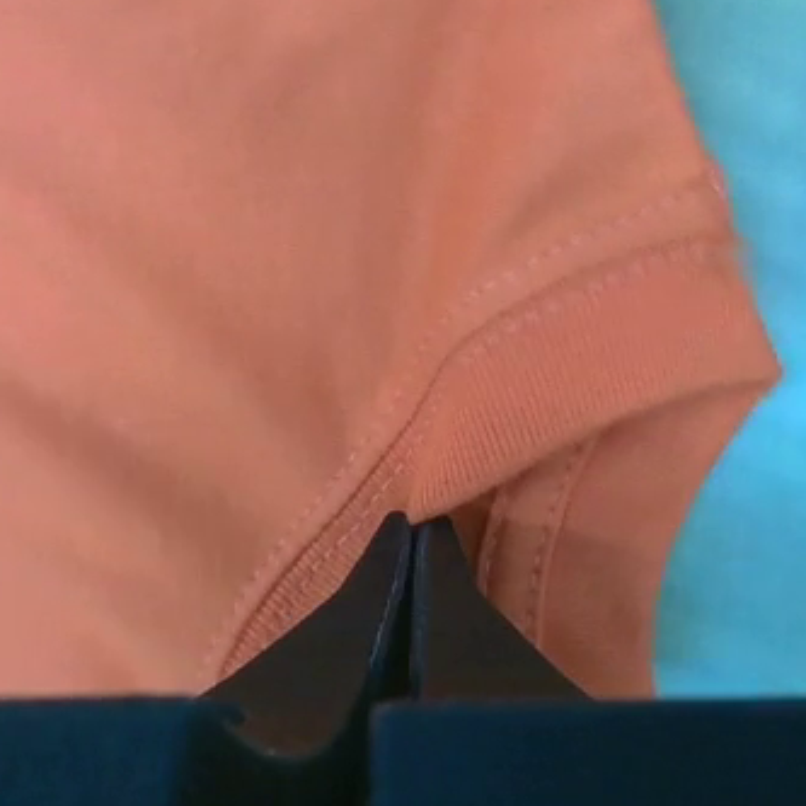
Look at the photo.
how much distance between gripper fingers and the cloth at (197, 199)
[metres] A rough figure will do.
0.06
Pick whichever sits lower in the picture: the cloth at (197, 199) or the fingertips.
the fingertips
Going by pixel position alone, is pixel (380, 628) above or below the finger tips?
below
